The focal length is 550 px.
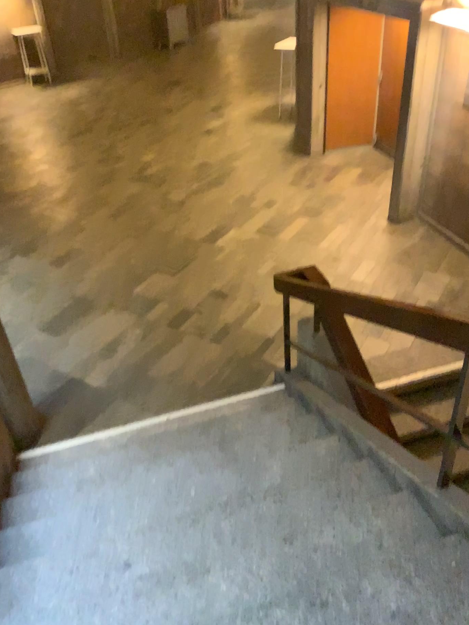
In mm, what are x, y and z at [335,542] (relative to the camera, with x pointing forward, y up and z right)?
(2202, -921, 403)

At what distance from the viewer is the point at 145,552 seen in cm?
236

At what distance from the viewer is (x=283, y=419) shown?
3539 mm

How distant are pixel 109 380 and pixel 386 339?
239cm

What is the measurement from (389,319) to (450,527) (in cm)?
86

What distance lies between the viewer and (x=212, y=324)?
4.99 metres

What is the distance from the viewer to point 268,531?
235 centimetres

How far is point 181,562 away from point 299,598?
1.77ft

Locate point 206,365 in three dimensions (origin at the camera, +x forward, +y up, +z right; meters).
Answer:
(4.53, -0.44, -0.23)

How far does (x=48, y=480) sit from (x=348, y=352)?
1927 millimetres

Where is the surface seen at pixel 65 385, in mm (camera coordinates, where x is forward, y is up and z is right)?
(4458, -602, -1376)

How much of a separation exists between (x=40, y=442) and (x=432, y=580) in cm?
279

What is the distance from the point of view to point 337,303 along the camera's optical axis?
273cm

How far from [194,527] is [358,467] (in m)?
0.87

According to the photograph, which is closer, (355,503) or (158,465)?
(355,503)

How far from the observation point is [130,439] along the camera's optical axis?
12.0 feet

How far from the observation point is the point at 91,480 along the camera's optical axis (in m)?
3.13

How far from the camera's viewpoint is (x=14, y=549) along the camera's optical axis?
8.40 ft

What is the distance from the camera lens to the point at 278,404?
12.6ft
